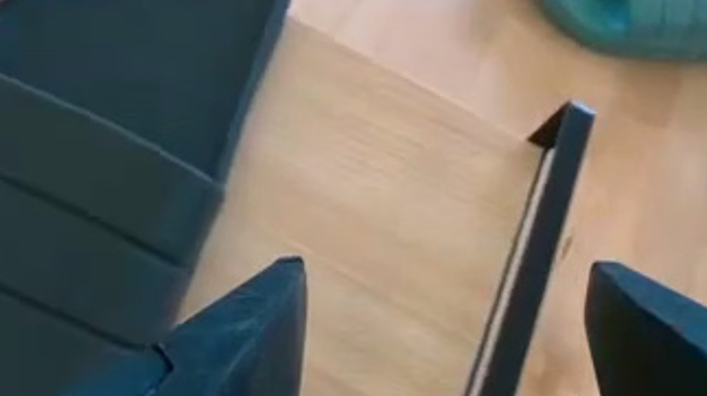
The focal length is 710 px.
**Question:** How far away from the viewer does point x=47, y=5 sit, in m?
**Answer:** 0.218 m

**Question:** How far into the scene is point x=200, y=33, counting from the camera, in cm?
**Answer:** 23.0 cm

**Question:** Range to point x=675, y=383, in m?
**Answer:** 0.075 m

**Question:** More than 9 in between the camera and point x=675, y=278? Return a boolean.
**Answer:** True

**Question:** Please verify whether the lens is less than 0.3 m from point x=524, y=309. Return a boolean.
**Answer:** True

